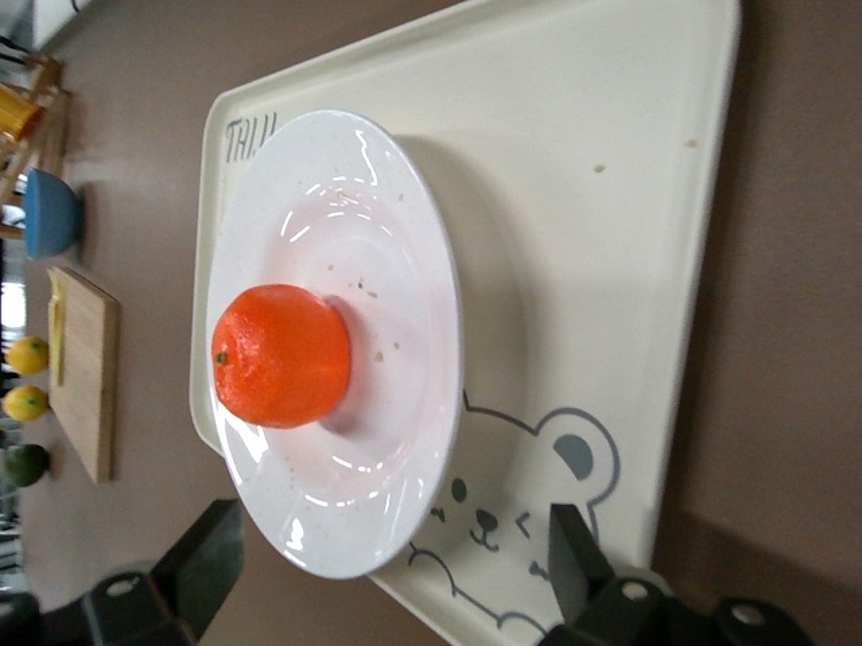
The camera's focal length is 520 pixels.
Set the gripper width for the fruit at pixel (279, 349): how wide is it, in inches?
2.5 inches

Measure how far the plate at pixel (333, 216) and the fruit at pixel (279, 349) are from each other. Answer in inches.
2.9 inches

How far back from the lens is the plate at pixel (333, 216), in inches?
10.2 inches

